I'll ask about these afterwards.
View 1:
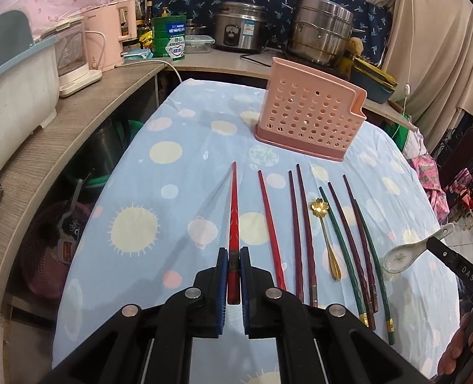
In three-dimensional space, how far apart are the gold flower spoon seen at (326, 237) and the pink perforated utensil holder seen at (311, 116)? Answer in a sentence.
My estimate is 19.4 centimeters.
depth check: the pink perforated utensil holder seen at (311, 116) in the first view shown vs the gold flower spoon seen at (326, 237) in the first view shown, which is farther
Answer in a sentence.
It would be the pink perforated utensil holder.
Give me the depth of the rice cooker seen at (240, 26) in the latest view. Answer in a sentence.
I'd say 68.4 centimeters.
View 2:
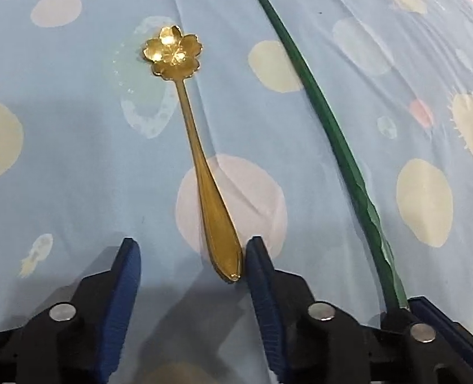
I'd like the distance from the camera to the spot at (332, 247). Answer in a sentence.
It's roughly 14.4 centimeters from the lens.
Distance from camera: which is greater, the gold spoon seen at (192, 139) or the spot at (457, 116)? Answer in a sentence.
It would be the spot at (457, 116).
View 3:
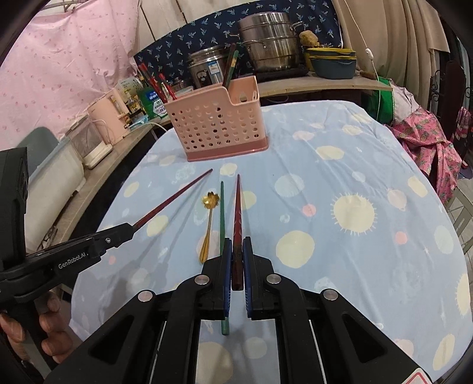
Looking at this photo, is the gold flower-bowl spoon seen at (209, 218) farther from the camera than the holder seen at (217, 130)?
no
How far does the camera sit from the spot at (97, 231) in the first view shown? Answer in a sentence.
The spot at (97, 231) in the first view shown sits about 20.9 centimeters away.
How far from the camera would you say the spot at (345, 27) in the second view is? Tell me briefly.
Approximately 20.2 centimeters.
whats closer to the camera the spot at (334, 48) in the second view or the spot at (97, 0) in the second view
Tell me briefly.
The spot at (97, 0) in the second view, I think.
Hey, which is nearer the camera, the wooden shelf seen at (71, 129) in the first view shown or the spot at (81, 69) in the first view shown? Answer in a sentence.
The wooden shelf seen at (71, 129) in the first view shown is in front.
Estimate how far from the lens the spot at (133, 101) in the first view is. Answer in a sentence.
That's 63.7 centimeters.
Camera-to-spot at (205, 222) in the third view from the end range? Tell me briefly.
Roughly 24.2 centimeters from the viewpoint.
